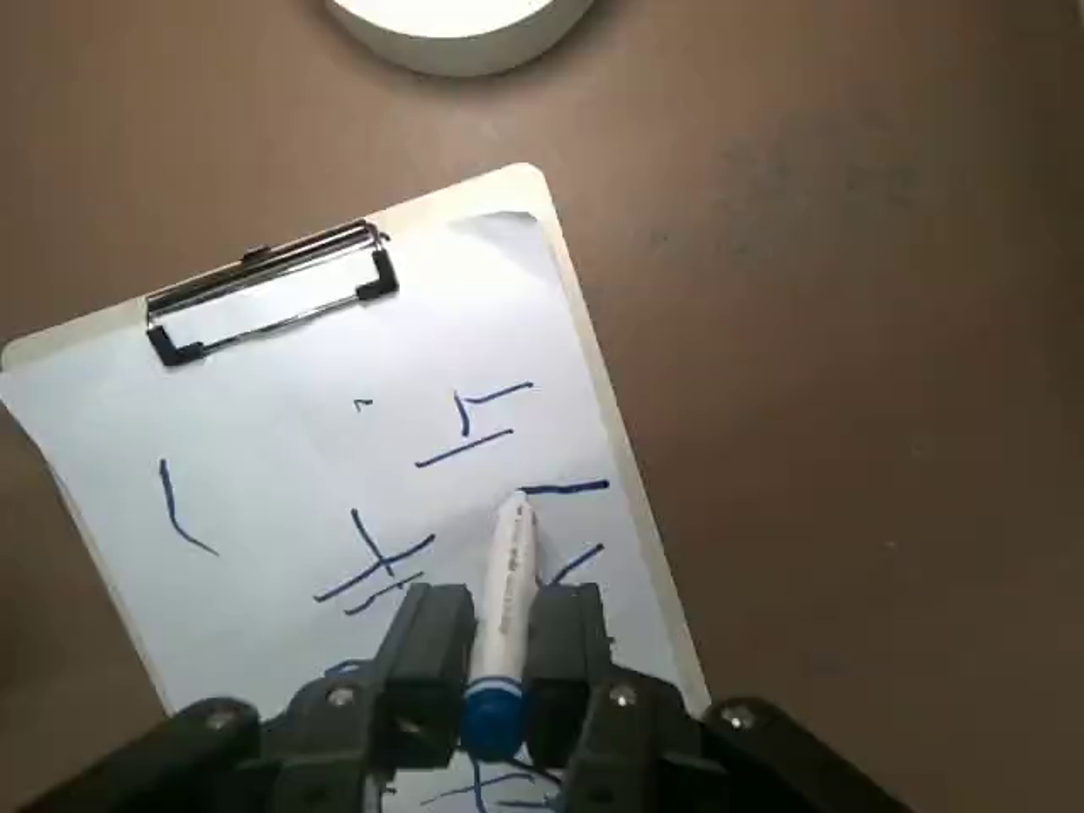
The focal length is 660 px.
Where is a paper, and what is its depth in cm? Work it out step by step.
Pixel: (261, 486)
Endpoints: (121, 610), (612, 444)
Apparent size = sqrt((612 - 121)^2 + (610 - 444)^2) = 518 px
True size ≈ 21.4 cm
Depth = focal length * true size / apparent size = 660 * 21.4 / 518 = 27.3 cm
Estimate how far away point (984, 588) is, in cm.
27.1
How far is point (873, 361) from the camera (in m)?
0.25
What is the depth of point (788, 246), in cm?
24.7
